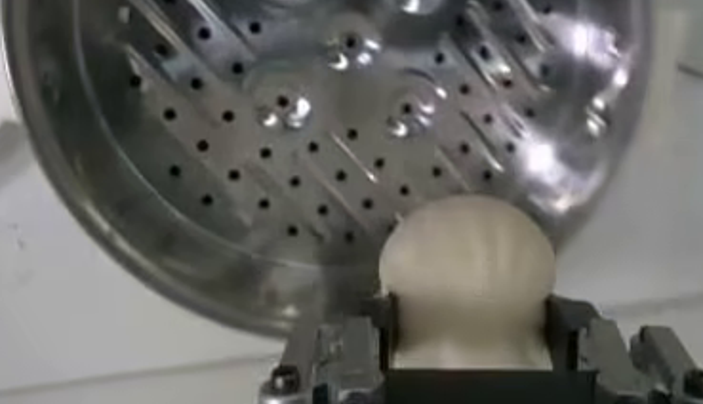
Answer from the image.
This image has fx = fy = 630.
The depth of pixel column 151, row 73 is 35.2 centimetres.
The z-distance from the camera to pixel column 279, row 161 is 37.0 centimetres.
The range from the camera to the steamer at column 322, row 58 is 35.2 centimetres.
